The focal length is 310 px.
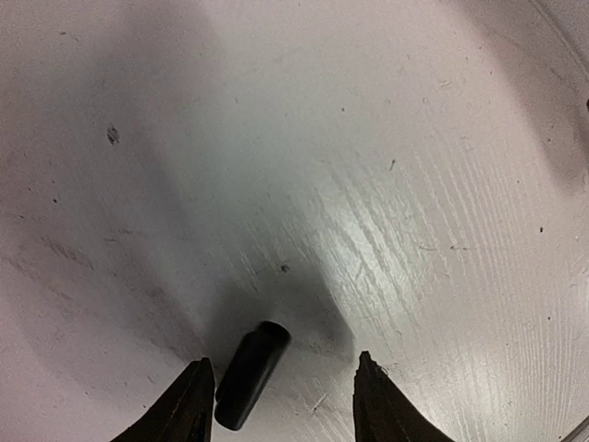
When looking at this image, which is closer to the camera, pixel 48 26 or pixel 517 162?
pixel 48 26

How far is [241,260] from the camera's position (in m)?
0.088

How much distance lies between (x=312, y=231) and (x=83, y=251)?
71mm

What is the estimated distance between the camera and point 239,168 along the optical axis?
84 millimetres

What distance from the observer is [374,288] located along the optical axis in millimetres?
93

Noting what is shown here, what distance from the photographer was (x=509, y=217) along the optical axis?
9.4cm

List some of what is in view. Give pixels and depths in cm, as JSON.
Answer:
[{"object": "black marker cap", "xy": [251, 376], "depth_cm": 9.0}]

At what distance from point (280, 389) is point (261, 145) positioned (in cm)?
8.1

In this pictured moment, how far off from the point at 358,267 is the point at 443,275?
0.031m

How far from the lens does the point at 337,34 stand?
7.9 cm

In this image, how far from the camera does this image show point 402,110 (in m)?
0.085

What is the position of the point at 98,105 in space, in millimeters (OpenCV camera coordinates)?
(-55, -32, 77)

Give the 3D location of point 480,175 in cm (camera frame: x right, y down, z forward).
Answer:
(6.5, -1.3, 9.0)

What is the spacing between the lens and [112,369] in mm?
91

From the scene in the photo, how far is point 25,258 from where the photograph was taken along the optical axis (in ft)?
0.268
